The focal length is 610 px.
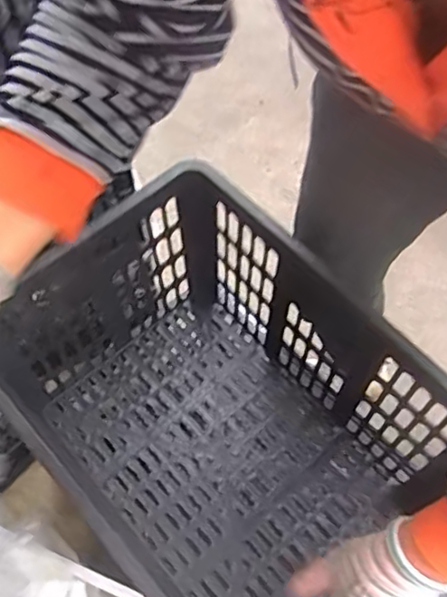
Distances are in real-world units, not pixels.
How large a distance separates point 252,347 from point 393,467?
26.8 centimetres

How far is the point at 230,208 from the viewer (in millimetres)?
745

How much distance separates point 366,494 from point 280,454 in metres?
0.131

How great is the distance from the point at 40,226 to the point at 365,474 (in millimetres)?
624

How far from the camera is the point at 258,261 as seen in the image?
768 millimetres

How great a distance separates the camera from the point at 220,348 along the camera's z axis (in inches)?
36.43

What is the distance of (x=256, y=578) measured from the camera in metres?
0.768

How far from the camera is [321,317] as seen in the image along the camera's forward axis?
2.382 feet

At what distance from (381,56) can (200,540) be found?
0.683 m

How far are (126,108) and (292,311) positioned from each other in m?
0.421

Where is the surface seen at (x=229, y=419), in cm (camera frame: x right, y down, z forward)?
(0.9, 17.4, 86.7)

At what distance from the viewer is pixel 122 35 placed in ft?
1.251

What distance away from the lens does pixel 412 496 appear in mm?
789

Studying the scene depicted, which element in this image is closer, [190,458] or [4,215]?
[4,215]

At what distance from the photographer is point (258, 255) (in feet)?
2.480

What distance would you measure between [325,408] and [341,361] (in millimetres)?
145

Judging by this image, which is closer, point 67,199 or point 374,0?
point 374,0

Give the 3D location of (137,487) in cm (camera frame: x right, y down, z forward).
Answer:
(-11.8, 25.9, 82.5)

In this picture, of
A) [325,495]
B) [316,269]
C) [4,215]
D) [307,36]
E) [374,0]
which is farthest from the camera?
[325,495]

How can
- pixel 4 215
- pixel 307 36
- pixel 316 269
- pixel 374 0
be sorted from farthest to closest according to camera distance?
pixel 316 269, pixel 4 215, pixel 307 36, pixel 374 0

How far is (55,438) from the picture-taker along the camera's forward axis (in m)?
0.860

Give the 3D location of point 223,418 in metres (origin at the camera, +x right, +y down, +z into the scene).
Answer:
(-0.001, 0.173, 0.868)
